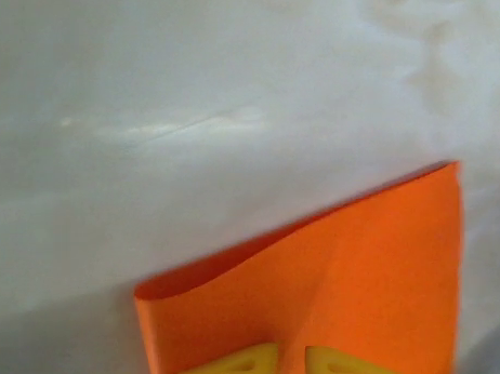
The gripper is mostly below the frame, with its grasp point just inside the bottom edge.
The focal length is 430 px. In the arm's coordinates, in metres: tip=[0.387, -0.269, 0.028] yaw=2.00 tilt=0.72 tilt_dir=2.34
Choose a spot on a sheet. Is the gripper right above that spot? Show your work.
Sheet: at (371, 272)
Spot straight below the gripper: (284, 360)
Offset right in the picture ≈ 0.028 m
Offset up in the picture ≈ 0.015 m
Picture right, in the arm's axes = (cos(yaw), sin(yaw)) = (cos(2.00), sin(2.00)) = (-0.416, 0.909)
Picture up, in the arm's axes = (-sin(yaw), cos(yaw)) = (-0.909, -0.416)
Move = offset right * picture right + offset up * picture up = 0.028 * (-0.416, 0.909) + 0.015 * (-0.909, -0.416) = (-0.025, 0.019) m
New position = tip + move = (0.387, -0.269) + (-0.025, 0.019) = (0.362, -0.250) m
Length of the move = sqrt((-0.025)^2 + 0.019^2) = 0.031 m
Lined up (within 0.02 m)? 0.031 >= 0.02, so no
